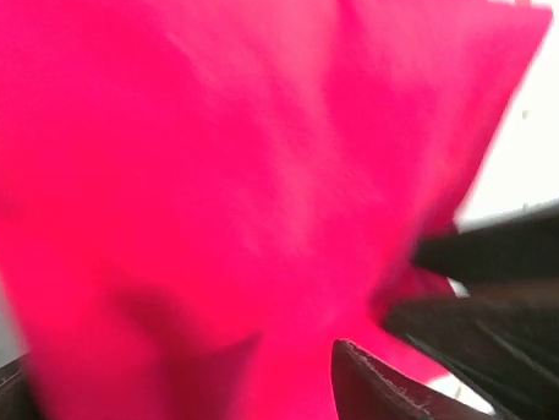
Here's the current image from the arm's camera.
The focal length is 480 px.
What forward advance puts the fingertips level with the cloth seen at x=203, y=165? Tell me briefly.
The cloth seen at x=203, y=165: 1.7 in.
